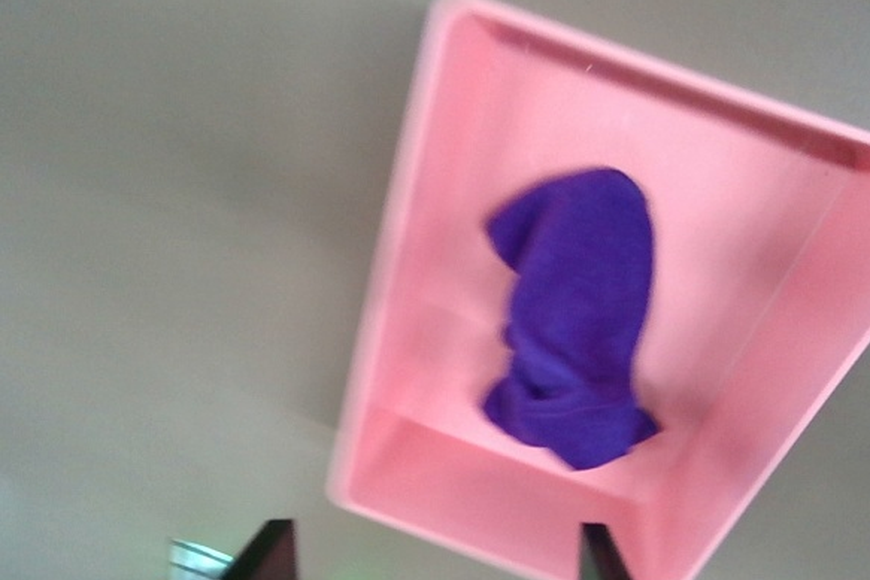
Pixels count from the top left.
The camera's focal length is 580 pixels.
Q: lateral offset of the purple cloth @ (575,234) from the end effector's fingertips.
A: right: 70 millimeters
Q: Quick one: fingertip distance to the pink bin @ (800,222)?
A: 304 millimeters
Q: Advance the TCP 400 millimeters along its approach direction: would it remain short of the purple cloth? Answer yes or no.
A: no
